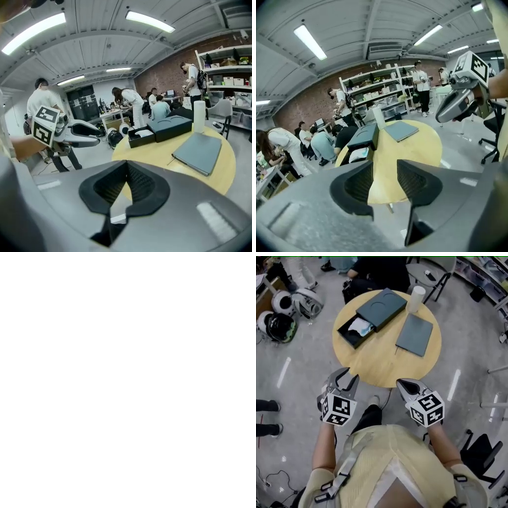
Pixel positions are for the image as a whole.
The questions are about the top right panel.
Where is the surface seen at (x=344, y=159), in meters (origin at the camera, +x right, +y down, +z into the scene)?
(-0.177, 0.161, 0.317)

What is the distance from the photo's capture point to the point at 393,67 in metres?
2.131

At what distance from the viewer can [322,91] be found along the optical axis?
7.858 feet

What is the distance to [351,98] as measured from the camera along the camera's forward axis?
172.2 centimetres

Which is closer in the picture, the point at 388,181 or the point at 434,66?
the point at 388,181

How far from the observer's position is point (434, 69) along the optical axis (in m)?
3.078

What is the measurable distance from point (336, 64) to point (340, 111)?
7.485 ft

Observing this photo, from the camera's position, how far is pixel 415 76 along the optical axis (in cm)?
180.6

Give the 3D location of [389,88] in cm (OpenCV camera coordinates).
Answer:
(25.0, -132.2, 245.8)

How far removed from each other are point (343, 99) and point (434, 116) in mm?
2507

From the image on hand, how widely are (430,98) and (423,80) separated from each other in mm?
1324

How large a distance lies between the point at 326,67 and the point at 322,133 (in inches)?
106.19

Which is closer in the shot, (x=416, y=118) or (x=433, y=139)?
(x=433, y=139)

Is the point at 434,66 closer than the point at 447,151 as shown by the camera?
No

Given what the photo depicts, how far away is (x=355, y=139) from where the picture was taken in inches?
16.43

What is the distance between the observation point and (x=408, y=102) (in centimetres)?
279.8

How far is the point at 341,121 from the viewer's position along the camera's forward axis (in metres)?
2.372
